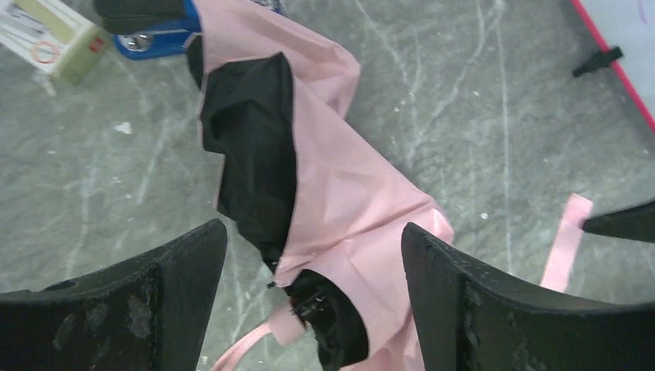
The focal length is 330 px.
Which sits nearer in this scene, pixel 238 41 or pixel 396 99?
pixel 238 41

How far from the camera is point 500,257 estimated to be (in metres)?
0.353

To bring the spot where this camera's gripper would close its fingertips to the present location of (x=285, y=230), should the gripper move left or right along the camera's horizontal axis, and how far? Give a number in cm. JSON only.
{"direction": "left", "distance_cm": 2.0}

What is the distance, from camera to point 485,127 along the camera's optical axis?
35.7cm

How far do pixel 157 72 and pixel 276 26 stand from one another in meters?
0.143

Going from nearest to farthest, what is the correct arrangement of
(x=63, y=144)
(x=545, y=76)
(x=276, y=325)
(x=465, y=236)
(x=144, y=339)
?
(x=144, y=339) → (x=276, y=325) → (x=63, y=144) → (x=465, y=236) → (x=545, y=76)

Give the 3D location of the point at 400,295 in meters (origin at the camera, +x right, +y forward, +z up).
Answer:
(0.050, 0.226, -0.073)

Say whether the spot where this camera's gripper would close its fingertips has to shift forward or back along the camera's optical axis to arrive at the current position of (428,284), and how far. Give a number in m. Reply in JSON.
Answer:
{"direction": "back", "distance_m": 0.041}

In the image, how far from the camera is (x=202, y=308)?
121 millimetres

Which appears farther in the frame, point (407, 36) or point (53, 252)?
point (407, 36)

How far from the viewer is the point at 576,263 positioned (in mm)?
366

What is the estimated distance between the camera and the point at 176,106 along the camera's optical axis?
309 millimetres

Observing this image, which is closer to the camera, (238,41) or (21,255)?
(238,41)

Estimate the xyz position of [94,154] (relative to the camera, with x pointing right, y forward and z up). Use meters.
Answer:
(-0.208, 0.296, 0.029)

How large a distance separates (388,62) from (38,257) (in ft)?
1.219

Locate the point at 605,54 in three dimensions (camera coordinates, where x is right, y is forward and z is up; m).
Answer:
(0.297, 0.352, 0.142)

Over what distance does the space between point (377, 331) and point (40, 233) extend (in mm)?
296

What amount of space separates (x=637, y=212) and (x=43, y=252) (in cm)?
47.2

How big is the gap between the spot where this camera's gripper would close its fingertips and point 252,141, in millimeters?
71

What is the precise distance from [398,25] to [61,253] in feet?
1.269

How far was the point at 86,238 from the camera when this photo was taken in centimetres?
29.2

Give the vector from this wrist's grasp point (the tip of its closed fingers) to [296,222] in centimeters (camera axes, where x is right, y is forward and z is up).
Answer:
(-1.3, 5.9, -0.4)

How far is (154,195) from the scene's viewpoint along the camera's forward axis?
0.993 feet

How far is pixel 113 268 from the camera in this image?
0.090 m

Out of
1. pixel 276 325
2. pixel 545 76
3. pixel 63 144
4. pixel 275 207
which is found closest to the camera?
pixel 275 207

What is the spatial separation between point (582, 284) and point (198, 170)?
0.425m

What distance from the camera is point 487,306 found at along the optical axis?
70mm
